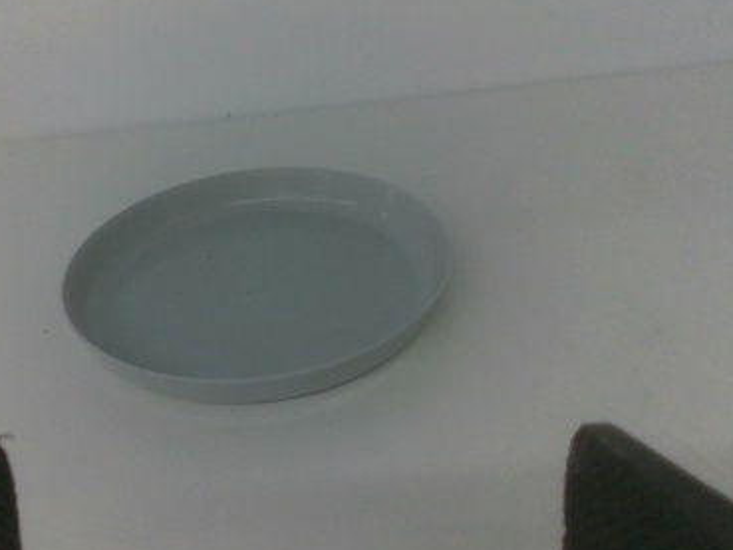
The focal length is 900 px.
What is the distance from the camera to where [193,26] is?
1.854ft

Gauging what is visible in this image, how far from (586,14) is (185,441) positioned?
0.398 m

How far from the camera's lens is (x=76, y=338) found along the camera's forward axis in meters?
0.406

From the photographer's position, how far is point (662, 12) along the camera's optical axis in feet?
1.972

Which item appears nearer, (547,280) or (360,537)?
(360,537)

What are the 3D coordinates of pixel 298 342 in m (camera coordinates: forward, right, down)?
(0.395, -0.030, 0.030)

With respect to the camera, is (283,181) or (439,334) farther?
(283,181)

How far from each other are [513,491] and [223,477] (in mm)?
104

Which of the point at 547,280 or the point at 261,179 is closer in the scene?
the point at 547,280

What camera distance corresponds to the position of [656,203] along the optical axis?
1.570 ft

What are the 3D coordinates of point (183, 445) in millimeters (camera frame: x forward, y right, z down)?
(347, -71, 67)

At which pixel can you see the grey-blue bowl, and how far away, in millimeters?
[259,282], 434 millimeters

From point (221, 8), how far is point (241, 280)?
0.701 feet

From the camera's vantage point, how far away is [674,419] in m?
0.350

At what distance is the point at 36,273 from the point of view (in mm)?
454

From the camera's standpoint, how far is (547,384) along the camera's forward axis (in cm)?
36.8

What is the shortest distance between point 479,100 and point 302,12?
12.9 cm

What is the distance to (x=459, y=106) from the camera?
594mm
